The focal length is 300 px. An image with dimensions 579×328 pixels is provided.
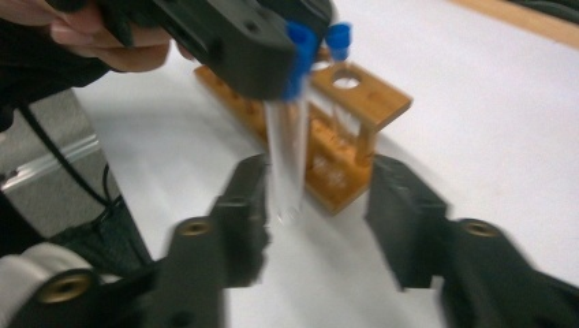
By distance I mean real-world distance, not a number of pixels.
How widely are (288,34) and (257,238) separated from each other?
56 millimetres

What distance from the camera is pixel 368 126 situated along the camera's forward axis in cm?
19.3

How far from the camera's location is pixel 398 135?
28.8cm

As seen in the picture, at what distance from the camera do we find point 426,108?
308 millimetres

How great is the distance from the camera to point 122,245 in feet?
0.951

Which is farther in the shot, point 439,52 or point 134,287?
point 439,52

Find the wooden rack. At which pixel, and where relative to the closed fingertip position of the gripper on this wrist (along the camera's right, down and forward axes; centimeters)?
[355, 103], offset (3.6, -4.7, 8.5)

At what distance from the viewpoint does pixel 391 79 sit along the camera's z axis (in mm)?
339

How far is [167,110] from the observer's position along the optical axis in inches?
13.10

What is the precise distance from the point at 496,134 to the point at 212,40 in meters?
0.300

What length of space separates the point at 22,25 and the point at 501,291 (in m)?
0.240

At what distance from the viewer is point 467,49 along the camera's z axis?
1.194 ft

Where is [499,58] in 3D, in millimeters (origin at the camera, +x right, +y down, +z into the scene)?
(250, -126, 350)

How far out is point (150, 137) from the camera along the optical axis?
309 millimetres

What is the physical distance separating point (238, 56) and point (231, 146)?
22.4cm

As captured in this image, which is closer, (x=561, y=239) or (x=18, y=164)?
(x=561, y=239)

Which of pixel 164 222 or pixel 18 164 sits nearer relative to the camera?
pixel 164 222

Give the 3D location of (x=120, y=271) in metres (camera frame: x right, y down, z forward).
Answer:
(-0.156, 0.100, 0.274)
